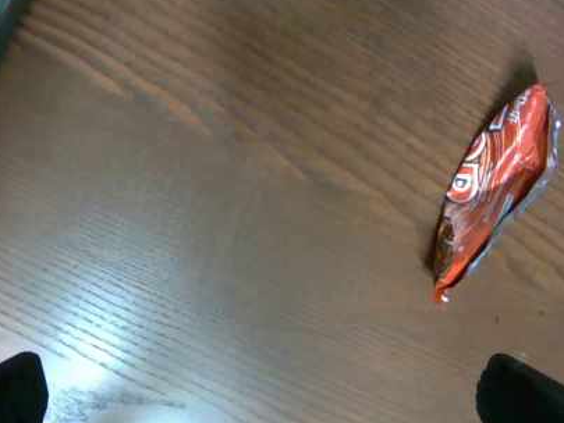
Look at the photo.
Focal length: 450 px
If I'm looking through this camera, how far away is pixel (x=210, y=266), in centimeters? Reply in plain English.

The depth of pixel (x=210, y=266) is 31.6 cm.

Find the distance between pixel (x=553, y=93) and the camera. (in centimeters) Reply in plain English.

Pixel (x=553, y=93) sits 35.0 cm from the camera.

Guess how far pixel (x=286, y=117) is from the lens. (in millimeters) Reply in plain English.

Looking through the camera, pixel (x=286, y=117) is about 318 mm away.

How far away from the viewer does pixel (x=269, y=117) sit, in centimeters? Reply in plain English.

In camera coordinates, pixel (x=269, y=117) has a depth of 31.6 cm.

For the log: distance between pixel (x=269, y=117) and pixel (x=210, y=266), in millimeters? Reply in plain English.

The distance of pixel (x=269, y=117) from pixel (x=210, y=266) is about 112 mm.

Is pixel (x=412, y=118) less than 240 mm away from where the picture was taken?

No.

